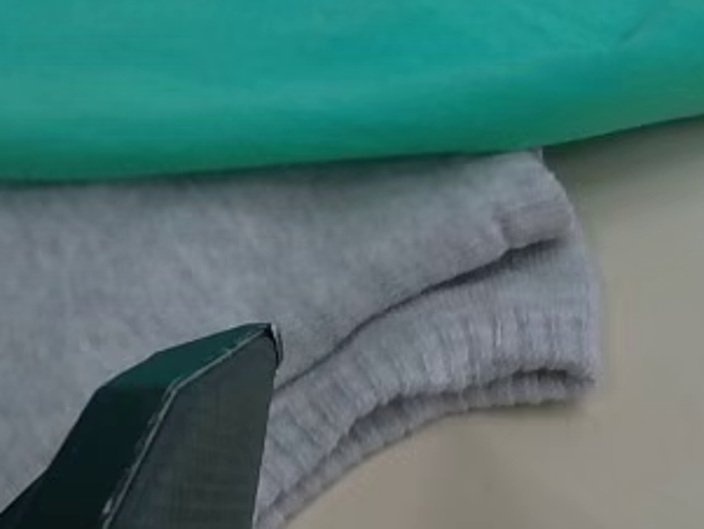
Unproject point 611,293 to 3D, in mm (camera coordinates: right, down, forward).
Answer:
(47, 5, 163)

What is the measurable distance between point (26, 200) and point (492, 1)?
0.098 m

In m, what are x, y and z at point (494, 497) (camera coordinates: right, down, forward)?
(0.022, 0.037, 0.143)

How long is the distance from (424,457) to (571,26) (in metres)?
0.092

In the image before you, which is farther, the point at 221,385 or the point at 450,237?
the point at 450,237

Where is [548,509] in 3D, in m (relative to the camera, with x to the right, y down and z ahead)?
(0.030, 0.038, 0.139)

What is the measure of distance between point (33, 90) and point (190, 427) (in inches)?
4.86

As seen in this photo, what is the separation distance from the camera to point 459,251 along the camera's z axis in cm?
15.6

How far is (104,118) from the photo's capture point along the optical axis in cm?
17.5

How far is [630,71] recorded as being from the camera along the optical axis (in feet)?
0.536

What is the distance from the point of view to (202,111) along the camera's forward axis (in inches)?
6.83

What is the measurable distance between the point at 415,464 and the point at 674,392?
0.044m

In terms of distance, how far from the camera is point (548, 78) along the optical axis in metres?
0.162

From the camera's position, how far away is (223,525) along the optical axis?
0.083 meters

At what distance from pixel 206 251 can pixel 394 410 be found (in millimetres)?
42

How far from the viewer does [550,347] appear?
147 millimetres

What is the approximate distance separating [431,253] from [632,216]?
46 mm

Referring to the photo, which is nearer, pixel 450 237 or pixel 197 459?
pixel 197 459

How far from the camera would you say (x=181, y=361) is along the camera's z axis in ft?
0.282

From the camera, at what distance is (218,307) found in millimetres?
156

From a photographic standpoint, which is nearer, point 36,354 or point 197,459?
point 197,459
